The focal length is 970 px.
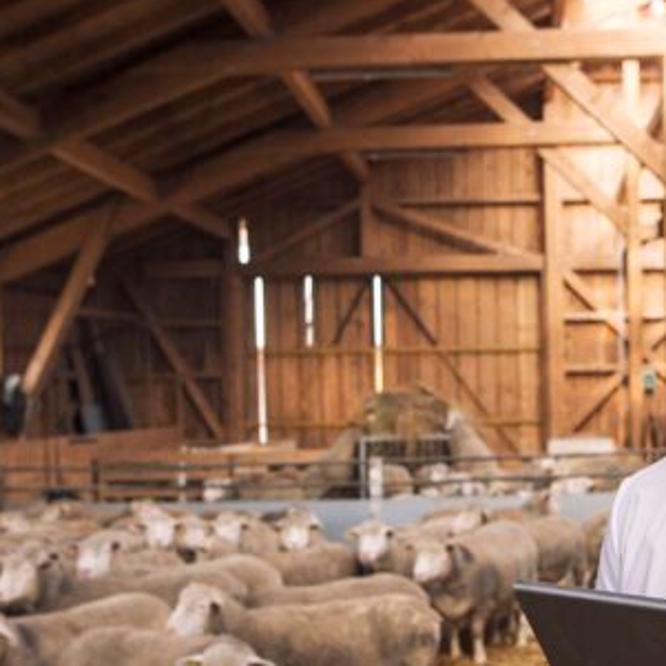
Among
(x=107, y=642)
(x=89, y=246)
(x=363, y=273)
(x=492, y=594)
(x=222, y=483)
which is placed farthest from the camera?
(x=363, y=273)

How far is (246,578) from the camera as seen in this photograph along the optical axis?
627 centimetres

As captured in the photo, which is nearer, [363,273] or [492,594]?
[492,594]

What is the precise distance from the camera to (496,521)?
25.6ft

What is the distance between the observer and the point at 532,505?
8.83 meters

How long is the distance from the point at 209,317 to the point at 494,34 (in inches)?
423

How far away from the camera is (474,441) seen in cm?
1337

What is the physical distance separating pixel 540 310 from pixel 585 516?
33.8 ft

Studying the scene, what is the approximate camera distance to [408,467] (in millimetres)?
12024

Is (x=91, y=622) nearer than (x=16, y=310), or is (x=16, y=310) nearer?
(x=91, y=622)

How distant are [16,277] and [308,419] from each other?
6202 mm

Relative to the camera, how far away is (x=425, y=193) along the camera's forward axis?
19586 millimetres

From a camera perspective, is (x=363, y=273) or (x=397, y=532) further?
(x=363, y=273)

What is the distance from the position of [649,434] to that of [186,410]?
10.1 metres

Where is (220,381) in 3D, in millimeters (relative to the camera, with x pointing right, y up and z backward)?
(-2251, -1007, -19978)

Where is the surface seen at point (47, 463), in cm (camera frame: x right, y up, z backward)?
(-356, -166, -1253)

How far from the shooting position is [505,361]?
1917cm

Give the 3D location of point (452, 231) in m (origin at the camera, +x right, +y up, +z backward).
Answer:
(2.39, 2.00, -19.26)

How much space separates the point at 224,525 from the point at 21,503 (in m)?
4.69

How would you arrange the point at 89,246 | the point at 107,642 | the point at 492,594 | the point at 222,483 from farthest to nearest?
the point at 89,246 > the point at 222,483 > the point at 492,594 > the point at 107,642

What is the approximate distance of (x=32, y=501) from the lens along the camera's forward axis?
1164 cm

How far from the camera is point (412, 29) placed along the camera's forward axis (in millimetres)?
15007

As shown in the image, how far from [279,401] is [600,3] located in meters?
9.62
